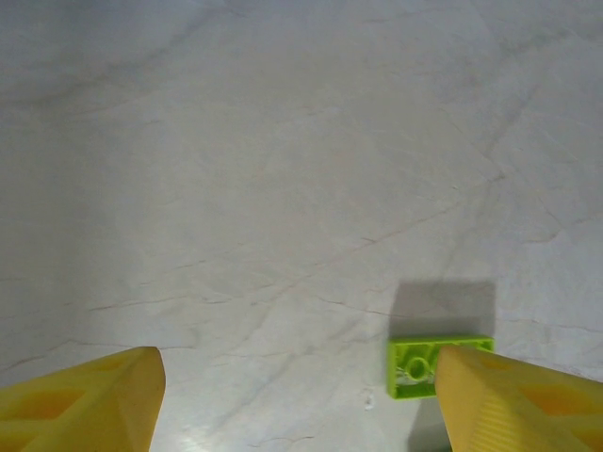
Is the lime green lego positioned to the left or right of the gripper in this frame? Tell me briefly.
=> right
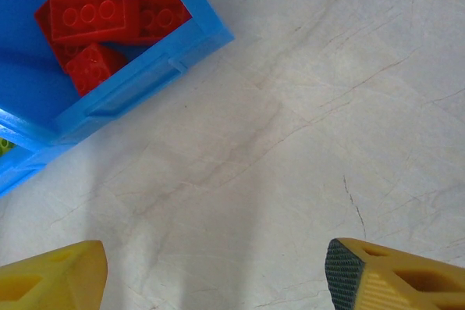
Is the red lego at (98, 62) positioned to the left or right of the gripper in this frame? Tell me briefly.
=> left
